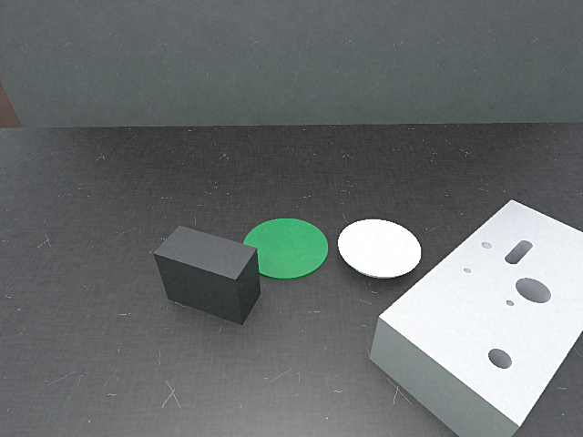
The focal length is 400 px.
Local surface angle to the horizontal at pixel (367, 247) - 2 deg
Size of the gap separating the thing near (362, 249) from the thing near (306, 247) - 1.7cm
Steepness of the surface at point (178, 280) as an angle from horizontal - 90 deg
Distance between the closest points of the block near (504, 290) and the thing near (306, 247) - 10.0cm
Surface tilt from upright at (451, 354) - 90 deg
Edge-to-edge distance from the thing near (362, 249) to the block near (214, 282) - 8.6cm
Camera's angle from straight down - 50 deg
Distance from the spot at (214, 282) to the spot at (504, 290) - 23.3cm
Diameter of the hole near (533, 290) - 2.6cm
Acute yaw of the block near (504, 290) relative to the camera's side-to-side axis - 42 deg
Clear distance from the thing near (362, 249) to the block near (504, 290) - 2.7cm
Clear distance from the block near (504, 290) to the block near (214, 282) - 11.4cm
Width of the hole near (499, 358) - 1.5cm
